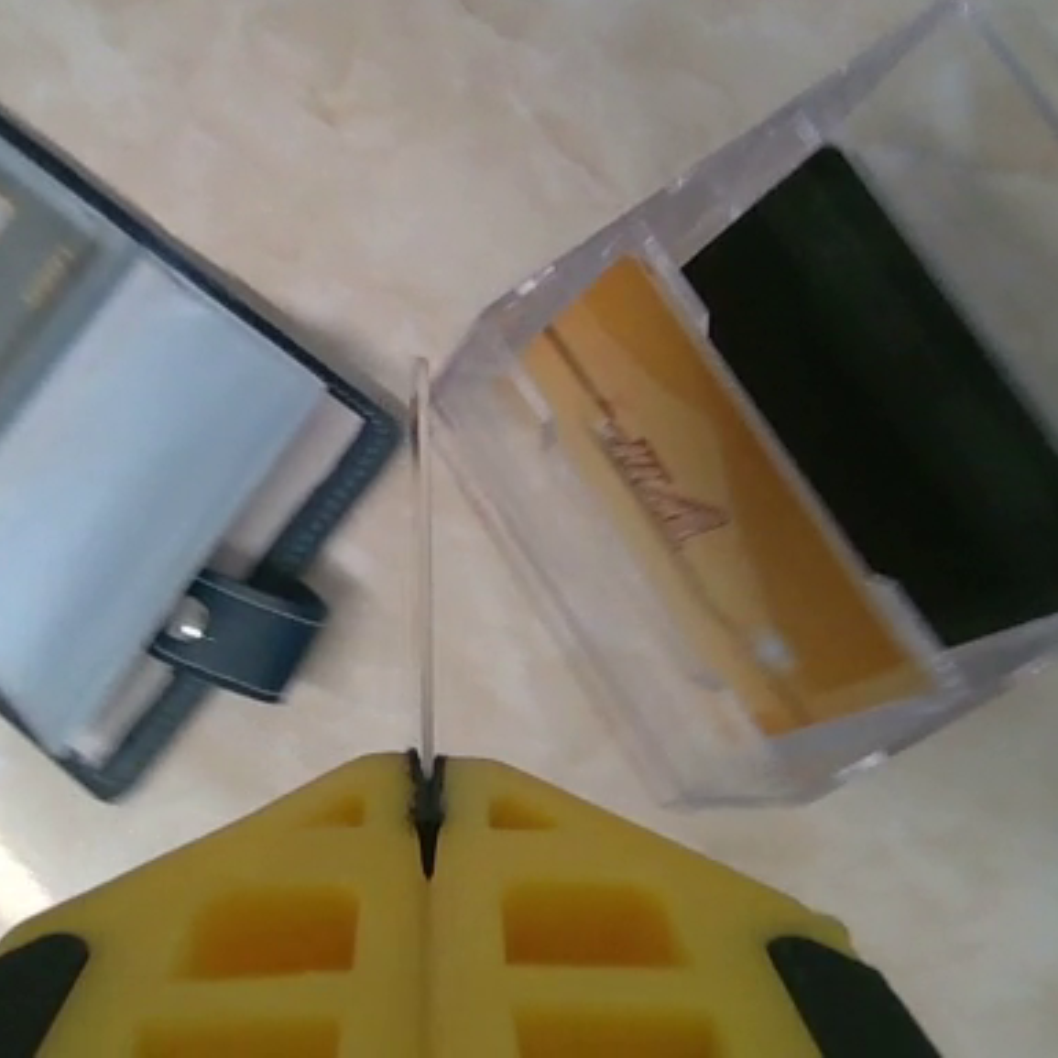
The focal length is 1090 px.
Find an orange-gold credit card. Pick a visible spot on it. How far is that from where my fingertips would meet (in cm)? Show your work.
Where the fingertips would meet: at (433, 818), depth ~ 9.3 cm
Orange-gold credit card: at (765, 589), depth ~ 19.8 cm
Forward = object depth - fingertip depth = 19.8 - 9.3 = 10.5 cm
Right of the fingertips ~ 6.2 cm
Down from the fingertips ~ -0.2 cm
Straight-line distance = sqrt(forward**2 + right**2 + down**2) = sqrt(10.5**2 + 6.2**2 + (-0.2)**2) = 12.2 cm
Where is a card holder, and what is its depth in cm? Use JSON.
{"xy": [45, 432], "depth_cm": 23.8}
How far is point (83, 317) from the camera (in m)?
0.243
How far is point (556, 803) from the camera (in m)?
0.081
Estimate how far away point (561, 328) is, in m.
0.213
